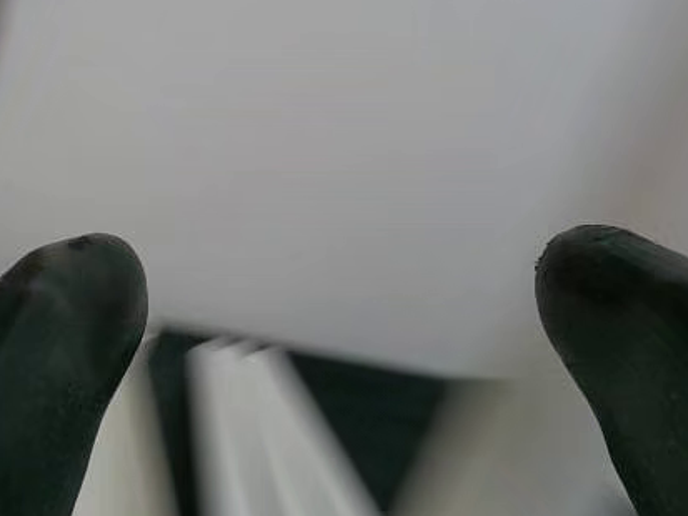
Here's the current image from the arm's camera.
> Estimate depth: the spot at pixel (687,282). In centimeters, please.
7.7
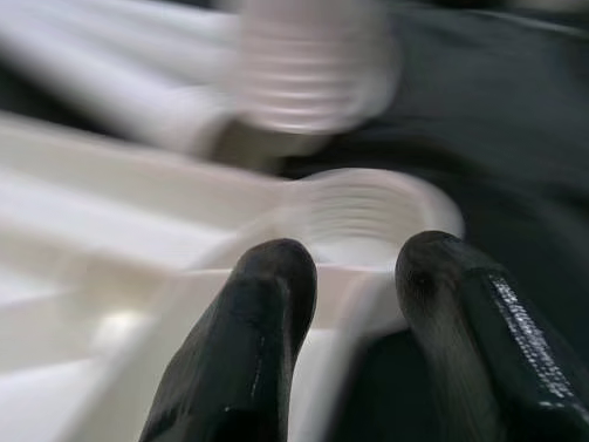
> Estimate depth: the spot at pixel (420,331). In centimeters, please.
7.9
